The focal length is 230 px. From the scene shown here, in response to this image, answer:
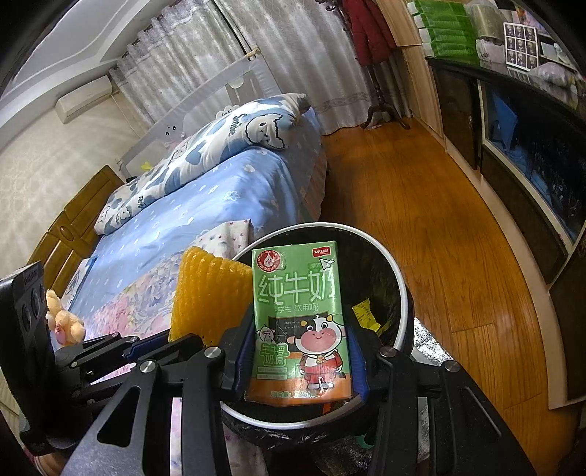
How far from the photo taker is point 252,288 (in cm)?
15.6

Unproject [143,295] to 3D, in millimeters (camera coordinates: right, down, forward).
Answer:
(-320, 91, 384)

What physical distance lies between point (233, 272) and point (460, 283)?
2.640 ft

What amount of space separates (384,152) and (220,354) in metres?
1.66

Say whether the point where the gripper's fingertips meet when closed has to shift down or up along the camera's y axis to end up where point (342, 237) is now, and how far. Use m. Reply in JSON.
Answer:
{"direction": "up", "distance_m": 0.051}

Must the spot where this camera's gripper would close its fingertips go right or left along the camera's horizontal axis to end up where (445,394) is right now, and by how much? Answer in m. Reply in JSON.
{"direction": "right", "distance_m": 0.049}

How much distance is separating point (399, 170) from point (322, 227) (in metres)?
1.24

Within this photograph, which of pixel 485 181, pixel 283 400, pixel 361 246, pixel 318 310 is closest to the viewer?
pixel 283 400

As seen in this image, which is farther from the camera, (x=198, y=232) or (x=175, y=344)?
(x=198, y=232)

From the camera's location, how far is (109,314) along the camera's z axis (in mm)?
426

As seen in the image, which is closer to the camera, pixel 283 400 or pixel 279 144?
pixel 283 400

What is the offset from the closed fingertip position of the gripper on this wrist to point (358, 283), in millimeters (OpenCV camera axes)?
(69, 0, 125)

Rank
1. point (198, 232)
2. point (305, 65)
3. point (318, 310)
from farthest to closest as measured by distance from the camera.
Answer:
point (305, 65), point (198, 232), point (318, 310)

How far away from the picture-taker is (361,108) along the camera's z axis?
177.8cm

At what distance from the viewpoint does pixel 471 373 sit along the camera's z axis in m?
0.44

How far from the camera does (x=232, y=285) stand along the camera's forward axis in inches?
5.99

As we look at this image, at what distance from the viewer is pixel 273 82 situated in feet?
3.77

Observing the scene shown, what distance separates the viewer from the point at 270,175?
2.275 ft

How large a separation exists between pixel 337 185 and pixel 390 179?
34.3 cm

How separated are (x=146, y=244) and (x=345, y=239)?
0.79 meters

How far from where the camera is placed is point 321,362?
92 millimetres

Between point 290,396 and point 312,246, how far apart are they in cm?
7.8

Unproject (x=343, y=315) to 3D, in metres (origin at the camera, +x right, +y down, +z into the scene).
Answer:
(0.022, 0.030, 0.103)

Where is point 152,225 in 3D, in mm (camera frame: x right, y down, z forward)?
(-629, -113, 831)

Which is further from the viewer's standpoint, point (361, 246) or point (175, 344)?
point (361, 246)

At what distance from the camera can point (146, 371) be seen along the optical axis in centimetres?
6.0

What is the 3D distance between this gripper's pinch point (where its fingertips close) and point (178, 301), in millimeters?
92
